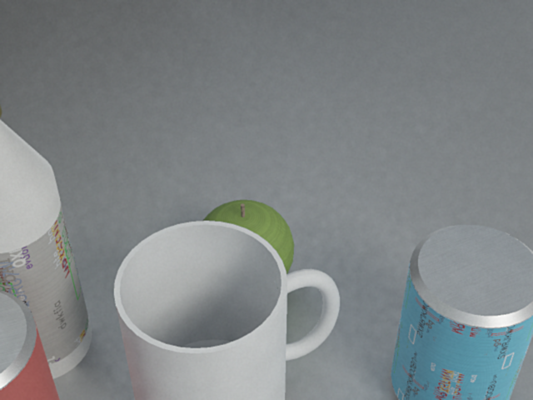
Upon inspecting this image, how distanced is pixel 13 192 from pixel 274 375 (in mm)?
171

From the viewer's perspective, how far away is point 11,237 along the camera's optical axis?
1.449 feet

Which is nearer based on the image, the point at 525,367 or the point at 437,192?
the point at 525,367

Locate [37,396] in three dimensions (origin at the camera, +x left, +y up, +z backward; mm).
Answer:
(119, -102, -432)

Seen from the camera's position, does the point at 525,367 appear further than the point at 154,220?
No

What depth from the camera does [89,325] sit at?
1.800ft

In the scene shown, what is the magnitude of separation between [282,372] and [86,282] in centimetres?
18.1

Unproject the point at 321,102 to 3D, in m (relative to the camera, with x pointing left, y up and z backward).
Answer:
(-0.049, 0.086, -0.739)

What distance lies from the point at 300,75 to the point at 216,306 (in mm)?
312

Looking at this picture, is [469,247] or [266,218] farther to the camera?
[266,218]

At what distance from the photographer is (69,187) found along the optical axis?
661 mm

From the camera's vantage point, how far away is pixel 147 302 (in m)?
0.49

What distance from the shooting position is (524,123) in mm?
717

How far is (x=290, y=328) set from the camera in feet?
1.83

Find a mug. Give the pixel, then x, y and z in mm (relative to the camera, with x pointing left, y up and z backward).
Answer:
[210, 308], at (36, -69, -526)

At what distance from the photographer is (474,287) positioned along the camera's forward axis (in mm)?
441

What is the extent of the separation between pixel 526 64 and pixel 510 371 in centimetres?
40.1

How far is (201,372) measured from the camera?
421 mm
